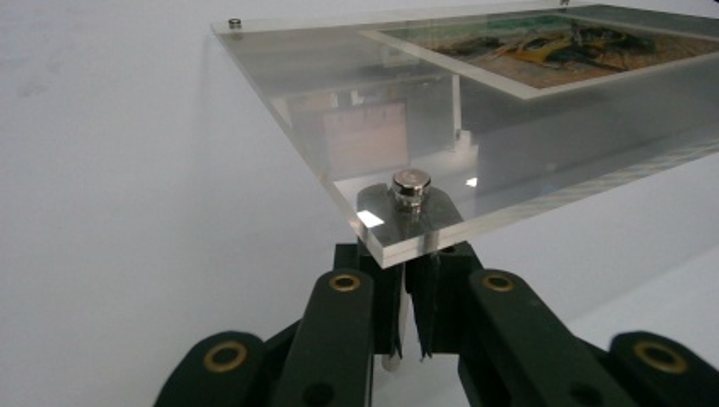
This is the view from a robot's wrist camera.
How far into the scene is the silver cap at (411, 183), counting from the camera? The distance between the lens and the silver cap at (411, 183) is 8.0 cm.
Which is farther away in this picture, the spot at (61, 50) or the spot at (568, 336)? Given the spot at (61, 50) and the spot at (568, 336), the farther one from the lens is the spot at (61, 50).
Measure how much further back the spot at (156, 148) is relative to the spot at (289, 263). Relative to the camera, the spot at (156, 148) is deeper than the spot at (289, 263) by 3.1 cm.
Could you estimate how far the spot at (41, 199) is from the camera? From the viewpoint of this photo, the spot at (41, 199) is 14.7 cm away.
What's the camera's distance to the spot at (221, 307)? The spot at (221, 307) is at a depth of 12.7 cm.
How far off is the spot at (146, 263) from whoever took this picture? The spot at (146, 263) appears at a camera distance of 13.5 cm.
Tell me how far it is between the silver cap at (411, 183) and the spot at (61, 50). The silver cap at (411, 183) and the spot at (61, 50) sit about 24.5 cm from each other.
